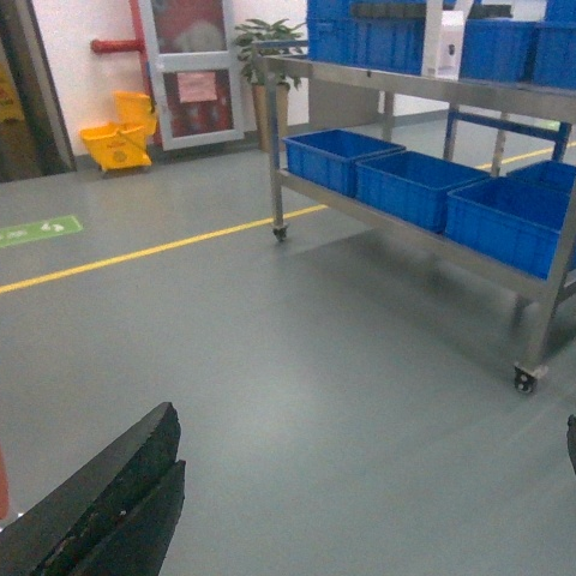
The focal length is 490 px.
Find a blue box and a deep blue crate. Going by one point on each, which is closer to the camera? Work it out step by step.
Blue box: at (499, 47), depth ≈ 151.5 cm
Deep blue crate: at (323, 156), depth ≈ 204.9 cm
Comparison: 151.5 < 204.9
Closer: blue box
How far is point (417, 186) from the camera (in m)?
1.688
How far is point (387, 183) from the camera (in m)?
1.800
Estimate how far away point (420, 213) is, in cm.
172.5
